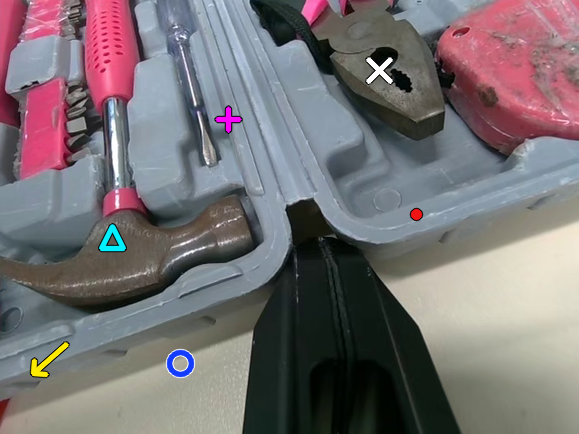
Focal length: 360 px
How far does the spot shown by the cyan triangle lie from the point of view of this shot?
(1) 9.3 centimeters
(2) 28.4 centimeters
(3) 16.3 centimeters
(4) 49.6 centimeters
1
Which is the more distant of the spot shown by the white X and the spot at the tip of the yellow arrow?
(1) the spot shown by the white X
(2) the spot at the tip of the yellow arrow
1
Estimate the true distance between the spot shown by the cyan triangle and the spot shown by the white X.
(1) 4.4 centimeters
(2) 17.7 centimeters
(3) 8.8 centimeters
3
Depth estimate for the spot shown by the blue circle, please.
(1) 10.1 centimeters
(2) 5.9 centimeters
1
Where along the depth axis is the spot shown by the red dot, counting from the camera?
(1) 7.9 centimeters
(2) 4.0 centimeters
1
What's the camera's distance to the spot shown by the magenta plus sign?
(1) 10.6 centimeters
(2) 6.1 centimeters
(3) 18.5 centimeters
1
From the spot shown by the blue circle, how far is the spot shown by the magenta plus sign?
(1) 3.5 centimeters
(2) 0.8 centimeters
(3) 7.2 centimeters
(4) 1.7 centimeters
3
